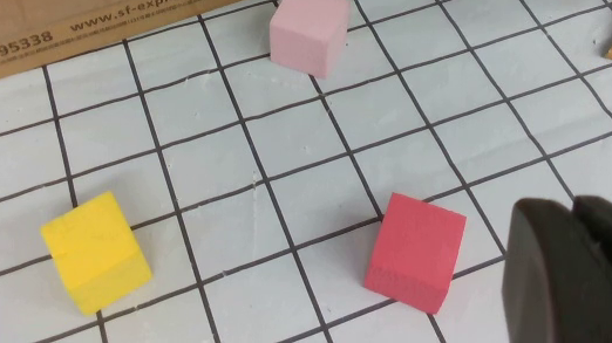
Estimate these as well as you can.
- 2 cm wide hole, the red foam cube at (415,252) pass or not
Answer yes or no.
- No
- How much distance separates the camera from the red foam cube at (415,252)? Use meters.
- 0.319 m
